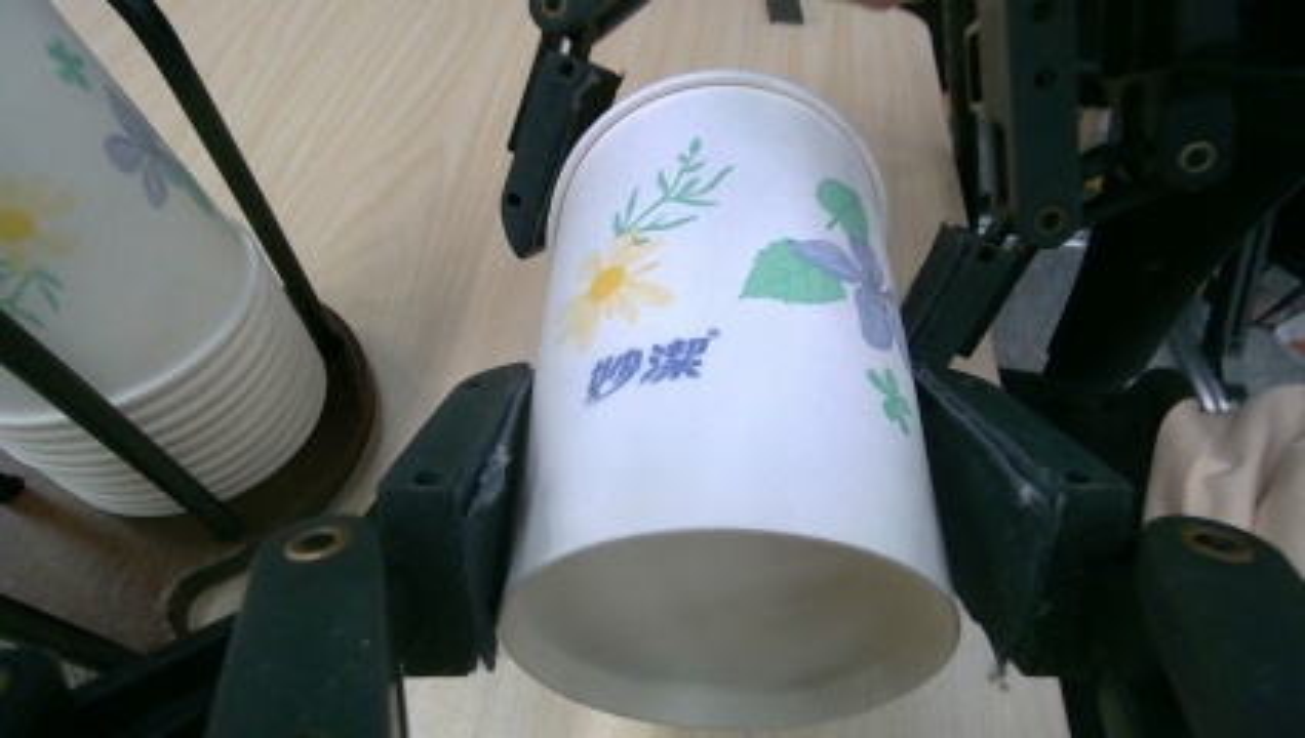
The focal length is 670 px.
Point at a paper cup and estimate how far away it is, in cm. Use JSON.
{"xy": [727, 598], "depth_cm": 7.0}
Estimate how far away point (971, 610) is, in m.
0.079
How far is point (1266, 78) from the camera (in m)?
0.270
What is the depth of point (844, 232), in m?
0.085
